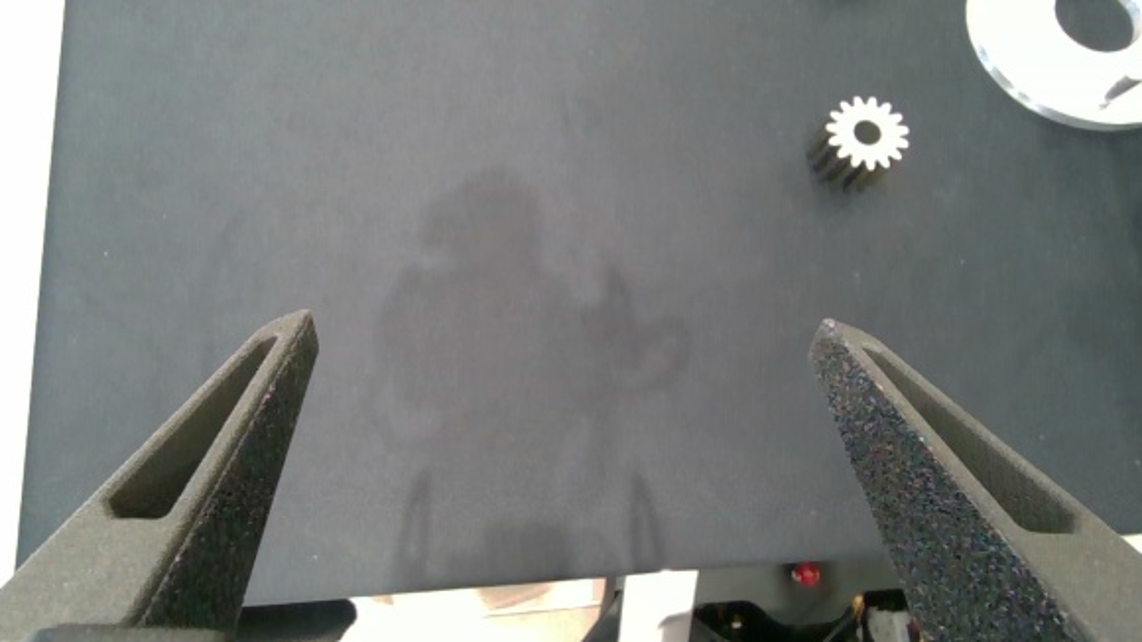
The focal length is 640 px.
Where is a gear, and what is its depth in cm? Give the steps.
Location: (859, 144)
Endpoints: (832, 118), (883, 170)
Size in the image = √((883 - 832)² + (170 - 118)²) = 73 px
True size ≈ 3.8 cm
Distance from the camera = focal length · true size / size in the image = 640 · 3.8 / 73 = 33.3 cm
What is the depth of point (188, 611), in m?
0.073
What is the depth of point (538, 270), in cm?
34.5
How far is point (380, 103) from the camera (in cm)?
36.6
